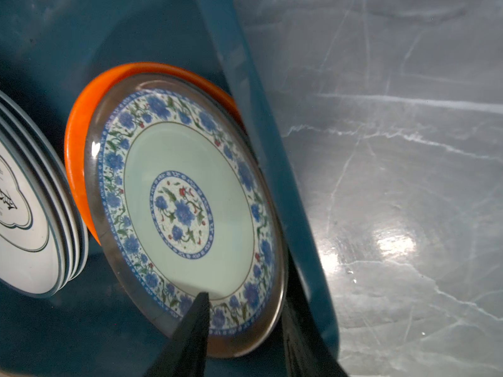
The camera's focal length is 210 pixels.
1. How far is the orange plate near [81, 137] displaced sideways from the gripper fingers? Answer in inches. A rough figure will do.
From here, 4 in left.
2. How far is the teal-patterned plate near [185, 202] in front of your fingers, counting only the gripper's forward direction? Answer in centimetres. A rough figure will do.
Roughly 5 cm.
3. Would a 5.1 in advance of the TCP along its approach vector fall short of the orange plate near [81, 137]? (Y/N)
N
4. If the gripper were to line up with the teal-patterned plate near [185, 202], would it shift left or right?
Looks like left.
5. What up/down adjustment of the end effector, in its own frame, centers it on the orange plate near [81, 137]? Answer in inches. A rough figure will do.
Go 2 in up.
